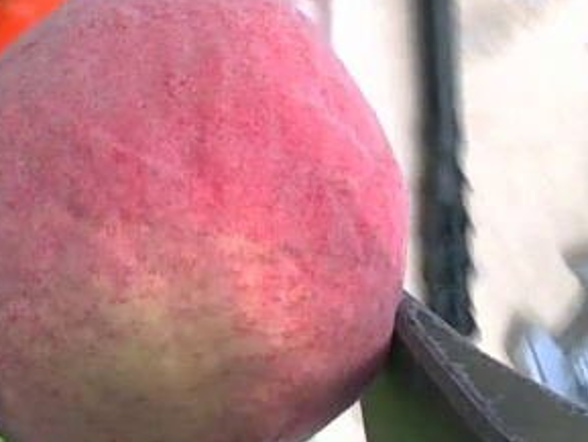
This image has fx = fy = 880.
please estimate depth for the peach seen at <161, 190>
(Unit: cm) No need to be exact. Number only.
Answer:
10
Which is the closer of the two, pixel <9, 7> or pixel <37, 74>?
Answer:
pixel <37, 74>
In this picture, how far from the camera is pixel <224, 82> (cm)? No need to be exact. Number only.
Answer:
10
